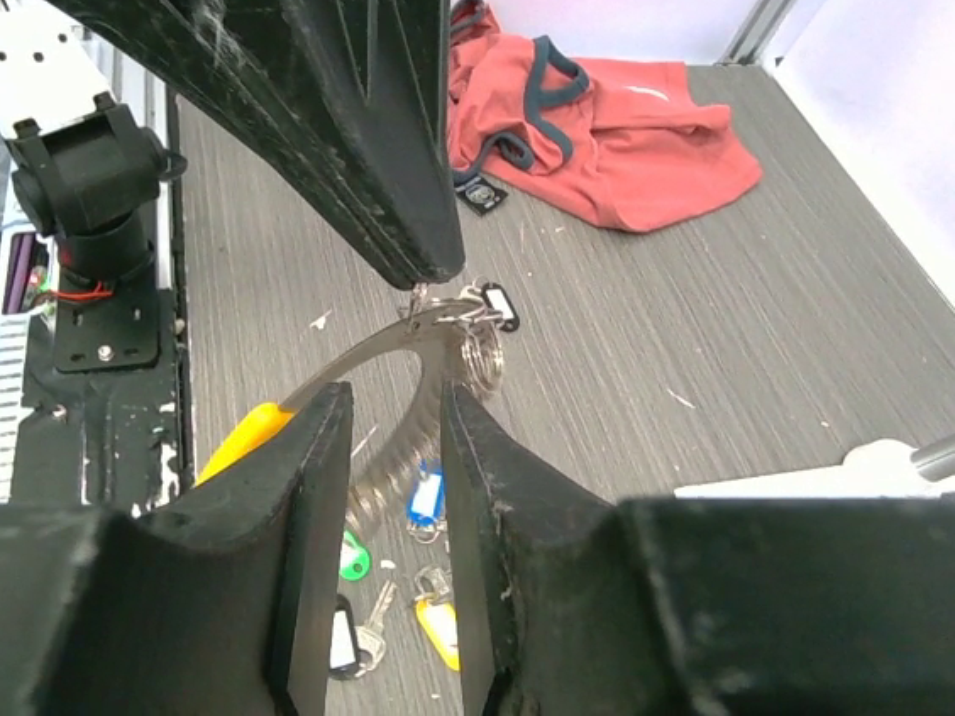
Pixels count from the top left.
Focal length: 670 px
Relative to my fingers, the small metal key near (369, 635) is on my left.
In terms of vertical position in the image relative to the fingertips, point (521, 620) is further down.
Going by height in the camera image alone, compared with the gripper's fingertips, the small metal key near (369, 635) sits lower.
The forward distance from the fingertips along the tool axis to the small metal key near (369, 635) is 2.6 cm.
